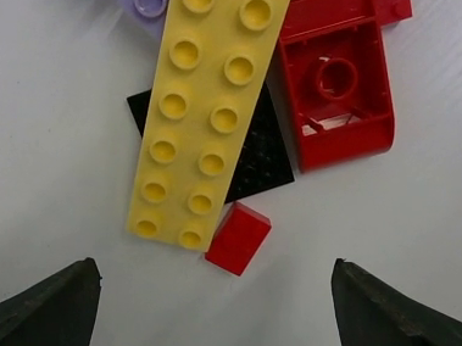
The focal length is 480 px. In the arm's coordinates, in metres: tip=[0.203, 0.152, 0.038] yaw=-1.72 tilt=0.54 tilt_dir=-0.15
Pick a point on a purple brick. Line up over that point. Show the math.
Purple brick: at (143, 1)
Spot straight below the gripper: (217, 238)
Error right in the picture ≈ -0.020 m
Error up in the picture ≈ 0.080 m
Picture right, in the arm's axes = (cos(yaw), sin(yaw)) = (cos(-1.72), sin(-1.72)) = (-0.149, -0.989)
Picture up, in the arm's axes = (-sin(yaw), cos(yaw)) = (0.989, -0.149)
Move = error right × picture right + error up × picture up = -0.020 × (-0.149, -0.989) + 0.080 × (0.989, -0.149) = (0.082, 0.008) m
Target = tip + move = (0.203, 0.152) + (0.082, 0.008) = (0.285, 0.160) m
Length of the move = √(0.082² + 0.008²) = 0.082 m
Already lined up (within 0.02 m)? 0.082 ≥ 0.02, so no
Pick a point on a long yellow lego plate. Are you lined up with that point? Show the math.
Long yellow lego plate: at (227, 9)
Spot straight below the gripper: (217, 238)
Error right in the picture ≈ 0.005 m
Error up in the picture ≈ 0.078 m
Picture right, in the arm's axes = (cos(yaw), sin(yaw)) = (cos(-1.72), sin(-1.72)) = (-0.149, -0.989)
Picture up, in the arm's axes = (-sin(yaw), cos(yaw)) = (0.989, -0.149)
Move = error right × picture right + error up × picture up = 0.005 × (-0.149, -0.989) + 0.078 × (0.989, -0.149) = (0.076, -0.017) m
Target = tip + move = (0.203, 0.152) + (0.076, -0.017) = (0.279, 0.135) m
Length of the move = √(0.076² + (-0.017)²) = 0.078 m
Lined up (within 0.02 m)? 0.078 ≥ 0.02, so no
